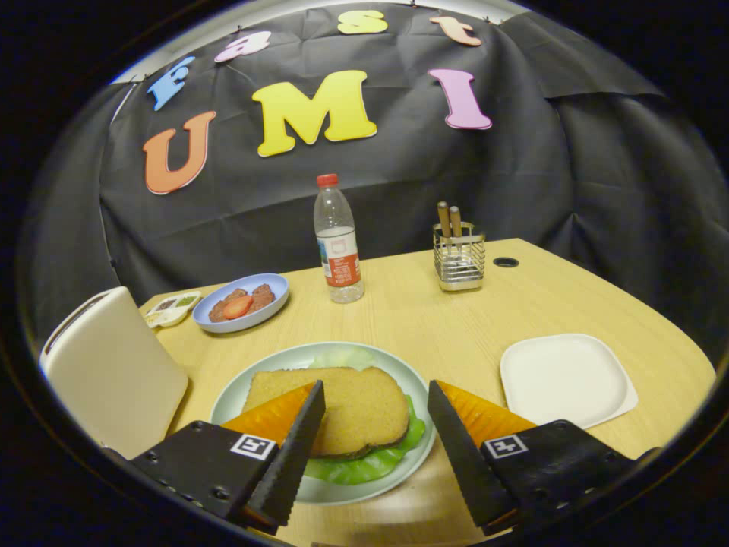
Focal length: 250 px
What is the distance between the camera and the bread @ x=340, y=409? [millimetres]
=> 142 millimetres.
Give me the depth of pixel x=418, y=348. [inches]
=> Maybe 10.7 inches.
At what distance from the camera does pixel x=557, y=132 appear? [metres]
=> I'd estimate 0.533 metres.
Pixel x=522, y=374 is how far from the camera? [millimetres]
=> Roughly 181 millimetres from the viewpoint.
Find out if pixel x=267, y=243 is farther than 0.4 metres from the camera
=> Yep
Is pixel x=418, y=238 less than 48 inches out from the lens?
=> Yep
